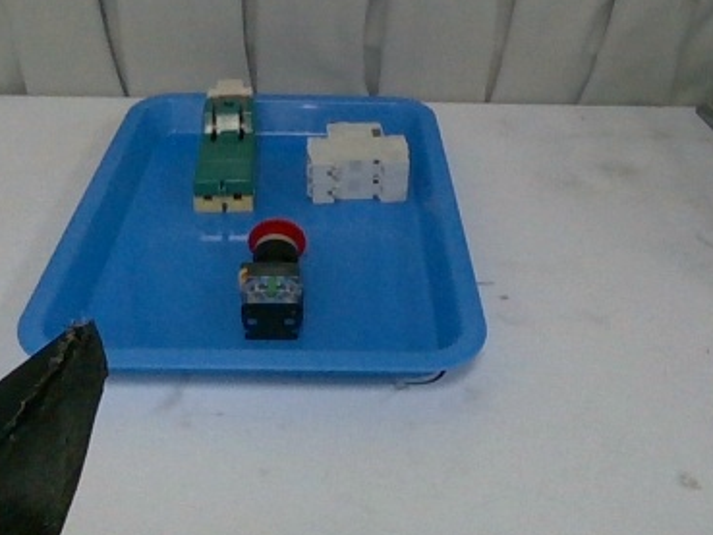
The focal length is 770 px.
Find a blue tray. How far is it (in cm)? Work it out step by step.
Pixel: (122, 277)
Edge pixels: (67, 227), (463, 239)
Apparent size = √((463 - 67)² + (239 - 227)²) = 396 px
Physical size ≈ 26.5 cm
Depth = focal length · physical size / apparent size = 770 · 26.5 / 396 = 51.5 cm
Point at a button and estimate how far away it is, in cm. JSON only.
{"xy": [273, 281], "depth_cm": 46.1}
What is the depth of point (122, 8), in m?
0.687
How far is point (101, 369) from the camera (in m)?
0.100
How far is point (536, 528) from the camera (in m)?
0.371
